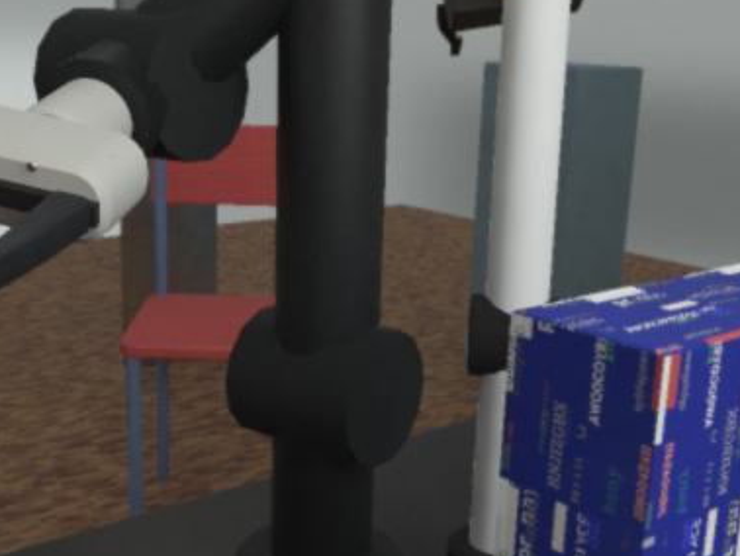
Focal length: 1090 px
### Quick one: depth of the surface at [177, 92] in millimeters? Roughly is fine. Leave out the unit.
626

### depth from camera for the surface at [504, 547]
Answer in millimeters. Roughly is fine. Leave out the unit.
341

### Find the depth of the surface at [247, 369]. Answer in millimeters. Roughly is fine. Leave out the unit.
685

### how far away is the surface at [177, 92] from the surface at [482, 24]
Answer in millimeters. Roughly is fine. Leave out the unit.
517

